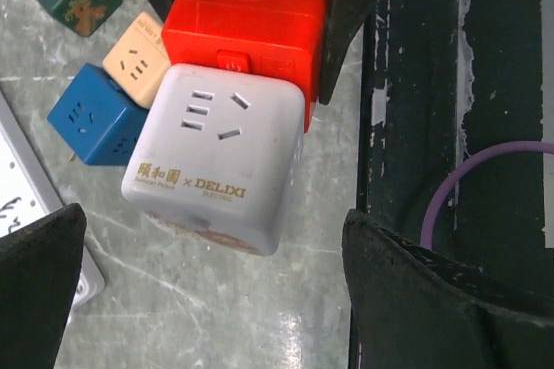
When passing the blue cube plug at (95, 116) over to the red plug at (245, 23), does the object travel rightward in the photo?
yes
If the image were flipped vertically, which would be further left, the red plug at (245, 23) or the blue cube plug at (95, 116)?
the blue cube plug
